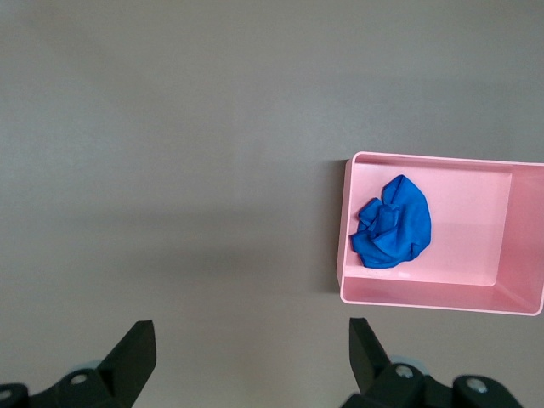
what depth is the blue cloth wad at
(A) 0.579m (B) 0.268m
(A) 0.579m
Width of the blue cloth wad please.
(A) 0.293m (B) 0.162m (C) 0.089m (D) 0.532m
(B) 0.162m
Looking at this photo, what's the depth of the pink bin?
(A) 0.274m (B) 0.585m (C) 0.400m
(B) 0.585m
